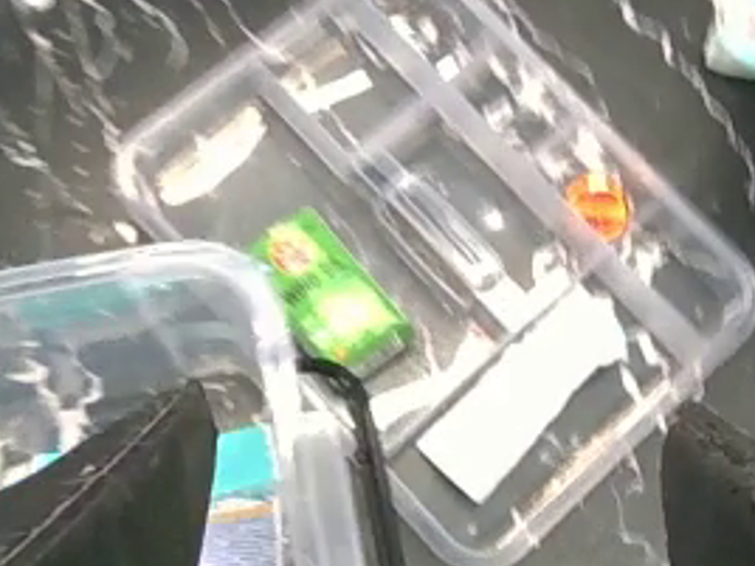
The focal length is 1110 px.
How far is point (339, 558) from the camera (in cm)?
28.1
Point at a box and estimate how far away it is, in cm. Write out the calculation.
Position in the image: (392, 108)
Edge pixels: (256, 46), (630, 449)
Size in the image = √((630 − 256)² + (449 − 46)²) = 550 px
True size ≈ 21.6 cm
Distance from the camera = focal length × true size / size in the image = 1110 × 21.6 / 550 = 43.6 cm
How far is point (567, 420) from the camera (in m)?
0.412
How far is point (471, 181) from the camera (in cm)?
43.6
